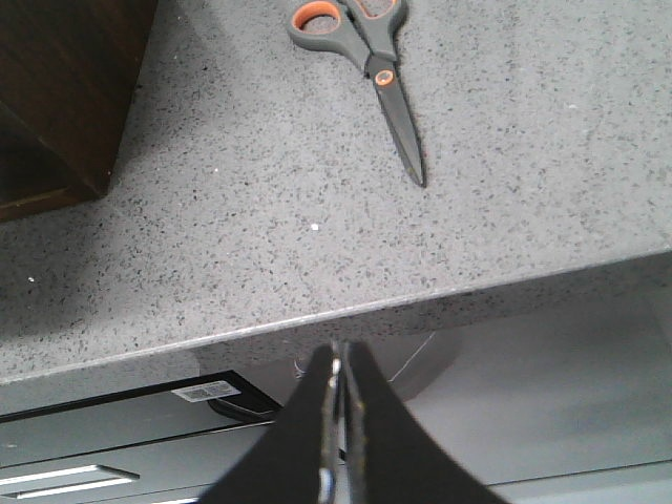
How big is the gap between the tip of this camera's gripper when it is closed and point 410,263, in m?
0.131

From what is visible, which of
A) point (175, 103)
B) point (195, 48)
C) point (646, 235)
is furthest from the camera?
point (195, 48)

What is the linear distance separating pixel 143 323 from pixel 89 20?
21.5cm

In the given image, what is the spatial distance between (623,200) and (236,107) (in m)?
0.237

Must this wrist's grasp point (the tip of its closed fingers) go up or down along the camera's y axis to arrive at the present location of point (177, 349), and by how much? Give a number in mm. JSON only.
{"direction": "down", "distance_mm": 22}

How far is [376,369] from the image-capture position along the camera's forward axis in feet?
0.319

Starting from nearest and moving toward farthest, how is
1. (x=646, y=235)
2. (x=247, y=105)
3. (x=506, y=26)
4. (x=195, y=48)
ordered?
1. (x=646, y=235)
2. (x=506, y=26)
3. (x=247, y=105)
4. (x=195, y=48)

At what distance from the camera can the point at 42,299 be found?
30.0 cm

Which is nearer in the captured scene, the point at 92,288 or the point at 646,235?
the point at 646,235

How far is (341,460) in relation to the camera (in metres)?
0.104

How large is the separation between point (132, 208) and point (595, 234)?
0.846ft

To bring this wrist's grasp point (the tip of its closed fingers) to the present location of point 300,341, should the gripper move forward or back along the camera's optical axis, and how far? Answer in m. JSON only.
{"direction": "forward", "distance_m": 0.141}

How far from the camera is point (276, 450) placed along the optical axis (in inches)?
2.89

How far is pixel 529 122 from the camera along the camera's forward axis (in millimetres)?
267

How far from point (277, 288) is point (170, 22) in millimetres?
288

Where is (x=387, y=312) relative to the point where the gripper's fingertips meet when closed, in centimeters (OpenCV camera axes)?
(2.2, 0.1, 12.2)

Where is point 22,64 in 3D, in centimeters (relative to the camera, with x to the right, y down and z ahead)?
(-17.2, -9.6, 28.1)

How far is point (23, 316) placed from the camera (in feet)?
0.974

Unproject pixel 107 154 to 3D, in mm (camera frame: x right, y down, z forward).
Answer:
(-153, -57, 342)

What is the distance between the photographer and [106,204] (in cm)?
32.8

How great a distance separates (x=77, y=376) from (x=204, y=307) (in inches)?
3.10

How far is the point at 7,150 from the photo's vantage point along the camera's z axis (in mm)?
296

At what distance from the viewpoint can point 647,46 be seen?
0.890ft

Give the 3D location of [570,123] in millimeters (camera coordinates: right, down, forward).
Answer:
(115, -59, 259)

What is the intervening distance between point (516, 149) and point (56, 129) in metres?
0.256

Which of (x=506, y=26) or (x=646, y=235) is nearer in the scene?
(x=646, y=235)

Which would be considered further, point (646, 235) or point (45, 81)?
point (45, 81)
